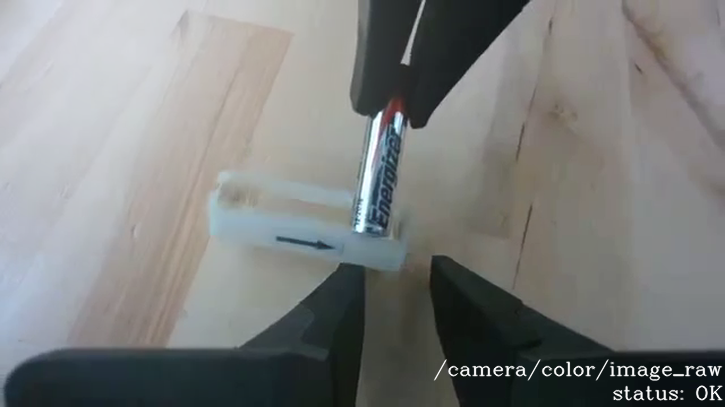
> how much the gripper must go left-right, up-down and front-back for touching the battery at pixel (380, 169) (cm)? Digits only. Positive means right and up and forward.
-1, 3, -1
